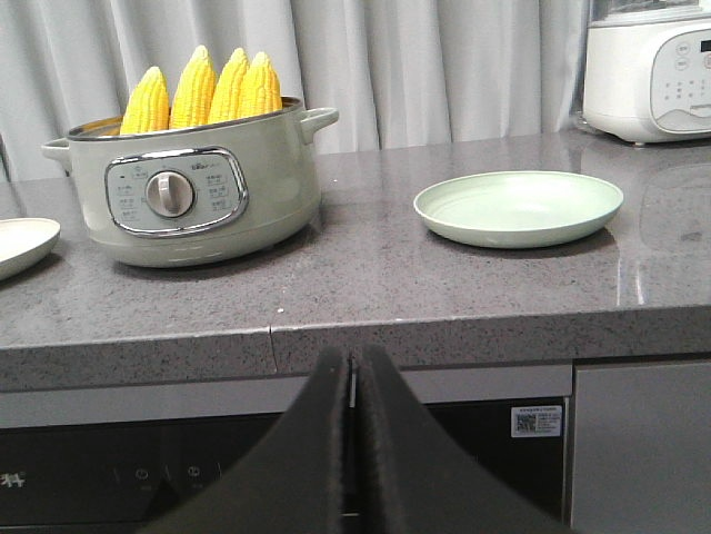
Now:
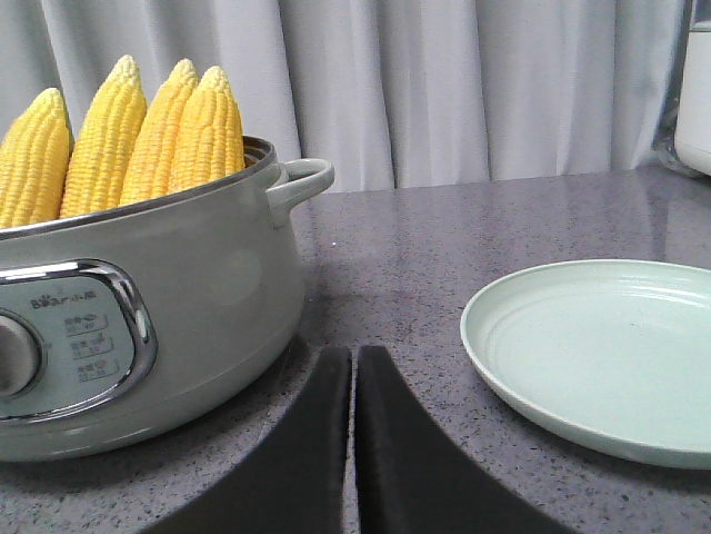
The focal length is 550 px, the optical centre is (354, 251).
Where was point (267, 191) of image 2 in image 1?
[300, 122]
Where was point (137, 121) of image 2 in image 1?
[211, 87]
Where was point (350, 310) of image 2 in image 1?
[348, 210]
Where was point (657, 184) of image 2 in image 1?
[574, 141]
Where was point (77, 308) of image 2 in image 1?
[212, 171]
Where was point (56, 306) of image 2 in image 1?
[202, 169]
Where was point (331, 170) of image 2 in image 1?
[337, 112]
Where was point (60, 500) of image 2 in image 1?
[196, 281]
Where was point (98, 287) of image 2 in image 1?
[222, 160]
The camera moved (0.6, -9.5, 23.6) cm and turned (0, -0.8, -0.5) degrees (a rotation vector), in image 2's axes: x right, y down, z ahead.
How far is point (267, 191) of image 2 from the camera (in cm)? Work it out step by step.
Match in image 1: (300, 122)
Lens distortion: small
Without the rotation = (300, 122) rotated by (0, 0.8, 0.5) degrees = (309, 122)
Shift in y = 122 - 191 = -69 px
Pixels from centre = 122 - 251 = -129 px
Depth = (focal length × move down - pixels from centre × move ahead) / shift = (550 × (-9.5) - (-129) × 23.6) / (-69) = (-5225 - (-3044.4)) / (-69) = -2180.6 / (-69) = 31.6 cm
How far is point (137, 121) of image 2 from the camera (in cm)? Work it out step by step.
Match in image 1: (211, 87)
Lens distortion: small
Without the rotation = (211, 87) rotated by (0, 0.8, 0.5) degrees = (221, 86)
Shift in x = 221 - 137 = 84 px
Pixels from centre = 221 - 354 = -133 px
Depth = (focal length × move right - pixels from centre × move ahead) / shift = (550 × 0.6 - (-133) × 23.6) / 84 = (330 - (-3138.8)) / 84 = 3468.8 / 84 = 41.3 cm
